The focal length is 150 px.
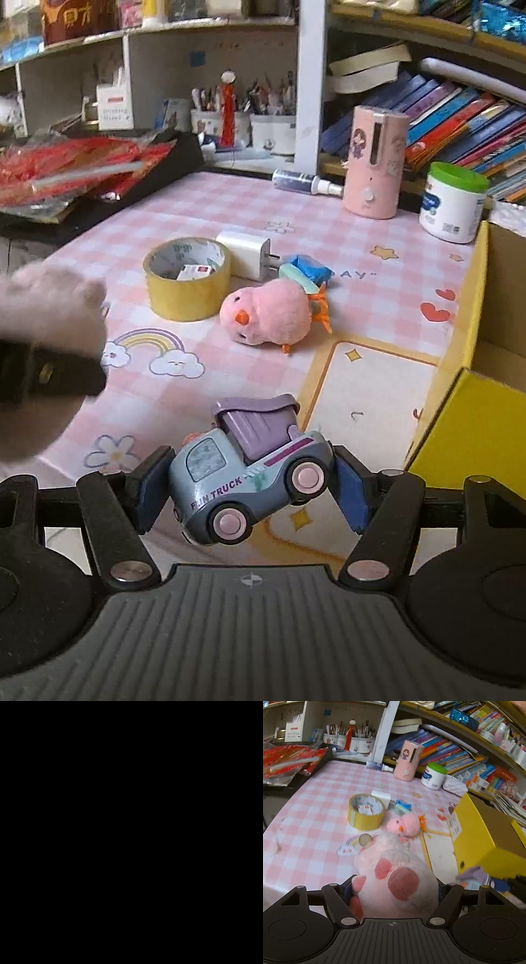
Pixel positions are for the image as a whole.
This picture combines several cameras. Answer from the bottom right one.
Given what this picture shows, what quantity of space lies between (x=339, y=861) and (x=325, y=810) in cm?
15.3

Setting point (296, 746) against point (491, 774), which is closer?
point (296, 746)

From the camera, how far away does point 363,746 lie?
2.314 ft

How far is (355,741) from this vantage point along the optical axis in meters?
0.68

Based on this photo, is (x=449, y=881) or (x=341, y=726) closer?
(x=449, y=881)

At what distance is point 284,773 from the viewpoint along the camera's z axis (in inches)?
12.82

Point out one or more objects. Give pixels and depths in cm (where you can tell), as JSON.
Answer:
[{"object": "white charger", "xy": [381, 796], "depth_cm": 37.6}, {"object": "yellow tape roll", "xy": [365, 811]}, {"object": "pink dispenser", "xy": [409, 759], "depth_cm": 53.5}, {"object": "pink checked tablecloth", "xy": [312, 822], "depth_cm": 30.3}, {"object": "yellow box", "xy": [492, 834]}, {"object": "white jar", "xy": [433, 776], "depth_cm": 57.6}]

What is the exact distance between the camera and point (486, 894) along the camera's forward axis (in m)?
0.08

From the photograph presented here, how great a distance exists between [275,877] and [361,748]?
74.1 centimetres

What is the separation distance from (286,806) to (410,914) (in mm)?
384

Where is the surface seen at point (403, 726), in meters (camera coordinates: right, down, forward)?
(0.040, -0.465, 0.547)

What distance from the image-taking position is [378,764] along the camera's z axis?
593 millimetres

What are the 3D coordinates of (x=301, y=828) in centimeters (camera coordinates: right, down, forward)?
(-20.0, -1.2, 28.3)

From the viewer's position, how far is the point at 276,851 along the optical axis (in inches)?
8.79

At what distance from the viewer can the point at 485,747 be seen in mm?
657

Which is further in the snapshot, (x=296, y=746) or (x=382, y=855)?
(x=296, y=746)

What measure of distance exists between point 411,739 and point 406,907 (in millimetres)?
730

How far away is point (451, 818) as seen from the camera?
17.11 inches
